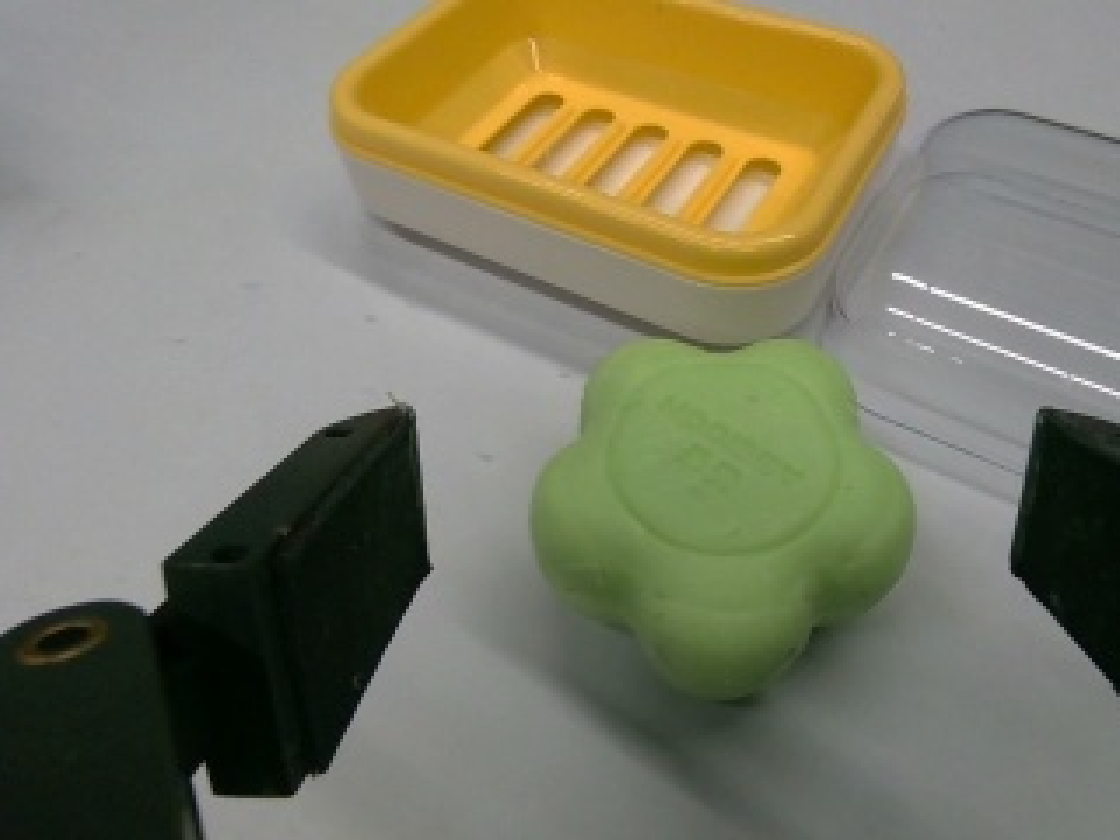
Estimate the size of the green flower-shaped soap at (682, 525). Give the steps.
Physical size ≈ 5.9 cm
Edges: (581, 604), (853, 395)
Apparent size = √((853 - 581)² + (604 - 395)²) = 343 px
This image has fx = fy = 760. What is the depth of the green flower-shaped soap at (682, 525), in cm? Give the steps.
Distance from the camera = focal length · physical size / apparent size = 760 · 5.9 / 343 = 13.1 cm
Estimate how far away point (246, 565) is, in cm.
6.2
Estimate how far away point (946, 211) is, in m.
0.21
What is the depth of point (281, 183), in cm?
22.0
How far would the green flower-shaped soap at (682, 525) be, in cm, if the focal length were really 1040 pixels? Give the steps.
Distance from the camera = focal length · physical size / apparent size = 1040 · 5.9 / 343 = 17.9 cm
